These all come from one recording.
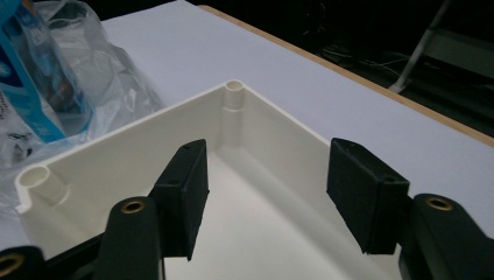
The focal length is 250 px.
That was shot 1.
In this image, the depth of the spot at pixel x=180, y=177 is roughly 7cm.
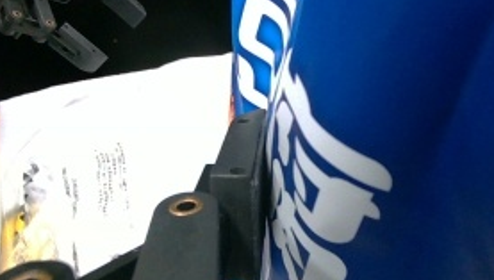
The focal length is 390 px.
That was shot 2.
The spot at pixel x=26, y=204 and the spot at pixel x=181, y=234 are 32cm apart.
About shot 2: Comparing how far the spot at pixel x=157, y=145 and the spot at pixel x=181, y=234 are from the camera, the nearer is the spot at pixel x=181, y=234.
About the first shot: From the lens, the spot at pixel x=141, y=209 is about 6cm away.
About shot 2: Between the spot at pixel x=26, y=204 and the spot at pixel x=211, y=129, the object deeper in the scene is the spot at pixel x=211, y=129.
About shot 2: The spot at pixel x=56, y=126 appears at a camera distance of 41cm.
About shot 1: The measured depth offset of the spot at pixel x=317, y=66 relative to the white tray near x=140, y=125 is 24cm.
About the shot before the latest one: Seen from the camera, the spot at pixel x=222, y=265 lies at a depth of 21cm.
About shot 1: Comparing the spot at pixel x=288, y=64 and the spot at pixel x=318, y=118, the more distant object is the spot at pixel x=288, y=64.
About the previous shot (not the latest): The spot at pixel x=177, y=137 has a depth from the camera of 24cm.
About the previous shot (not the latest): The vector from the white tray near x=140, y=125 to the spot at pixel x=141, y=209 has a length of 16cm.
